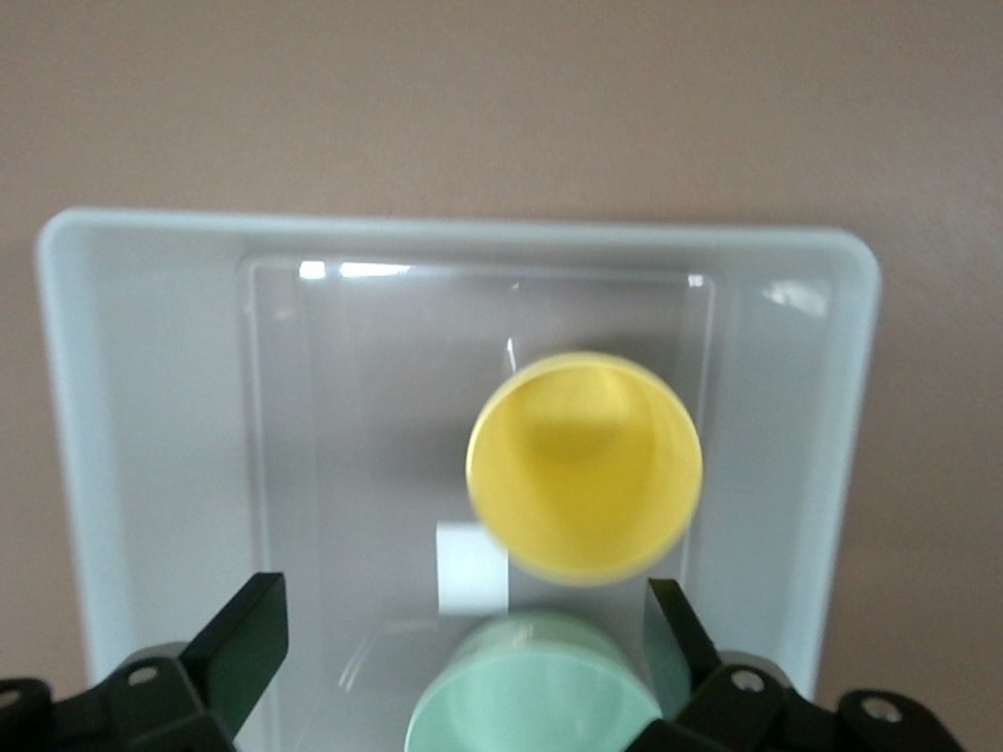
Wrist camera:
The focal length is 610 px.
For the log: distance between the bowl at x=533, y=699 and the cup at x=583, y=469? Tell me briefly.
Somewhere around 5 in.
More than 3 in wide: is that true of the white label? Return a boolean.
False
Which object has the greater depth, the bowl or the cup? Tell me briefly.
the bowl
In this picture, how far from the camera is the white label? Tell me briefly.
Roughly 12 in.
